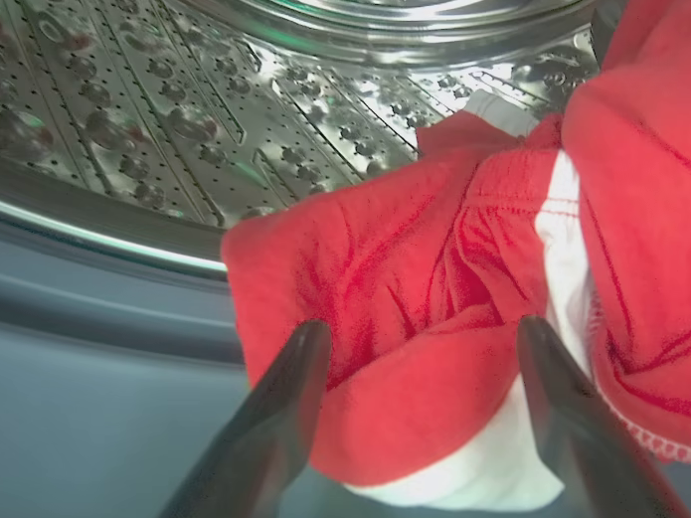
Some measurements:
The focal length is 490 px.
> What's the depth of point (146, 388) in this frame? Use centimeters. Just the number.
13.9
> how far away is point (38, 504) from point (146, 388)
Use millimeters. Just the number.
34
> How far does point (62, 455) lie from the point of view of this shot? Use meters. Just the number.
0.123
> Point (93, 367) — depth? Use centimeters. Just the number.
13.7
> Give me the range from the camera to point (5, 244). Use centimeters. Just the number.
14.7
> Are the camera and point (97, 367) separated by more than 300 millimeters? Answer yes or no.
No.
